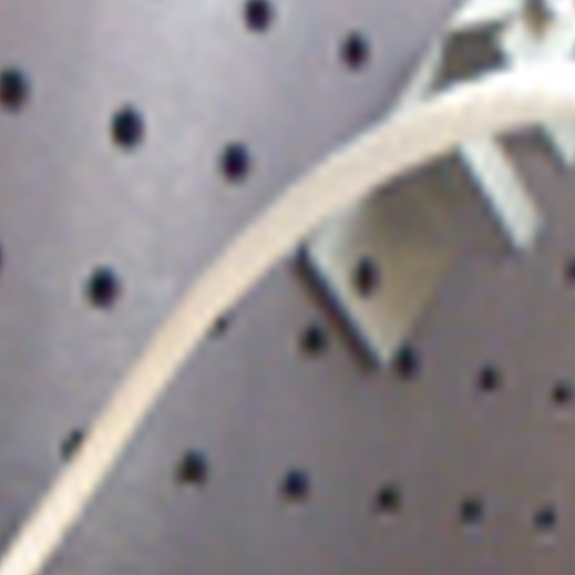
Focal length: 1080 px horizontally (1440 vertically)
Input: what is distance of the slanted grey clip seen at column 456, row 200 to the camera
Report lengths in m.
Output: Depth: 0.234 metres.
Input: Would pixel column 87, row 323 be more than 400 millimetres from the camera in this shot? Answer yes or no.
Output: no
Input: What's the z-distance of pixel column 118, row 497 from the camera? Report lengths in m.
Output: The camera is 0.219 metres from pixel column 118, row 497.
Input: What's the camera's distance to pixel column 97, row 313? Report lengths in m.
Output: Its depth is about 0.216 metres.
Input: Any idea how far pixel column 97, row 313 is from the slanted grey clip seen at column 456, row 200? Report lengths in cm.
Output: Around 8.0 centimetres.
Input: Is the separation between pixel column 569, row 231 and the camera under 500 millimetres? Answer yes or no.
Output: yes
